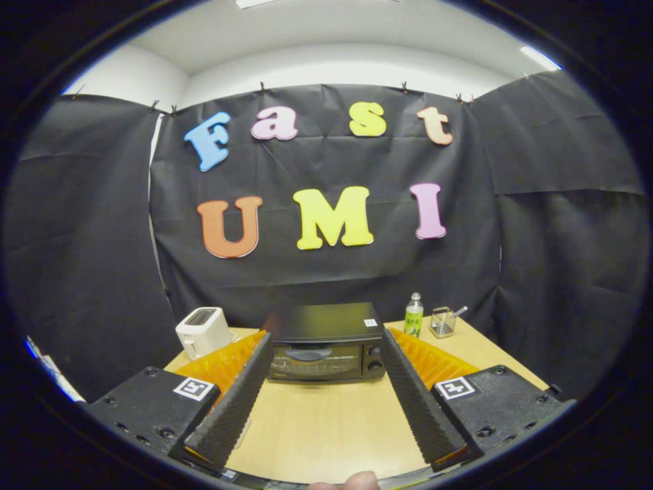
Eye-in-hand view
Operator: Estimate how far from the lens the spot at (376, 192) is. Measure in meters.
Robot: 1.01 m from the camera.
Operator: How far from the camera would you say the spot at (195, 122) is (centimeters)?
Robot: It's 91 cm away.
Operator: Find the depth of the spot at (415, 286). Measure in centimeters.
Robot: That's 104 cm.
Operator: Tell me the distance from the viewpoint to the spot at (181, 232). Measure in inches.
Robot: The spot at (181, 232) sits about 37 in away.
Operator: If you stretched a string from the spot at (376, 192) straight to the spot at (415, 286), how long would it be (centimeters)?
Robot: Estimated: 57 cm.
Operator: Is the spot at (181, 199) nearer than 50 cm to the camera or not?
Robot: No.
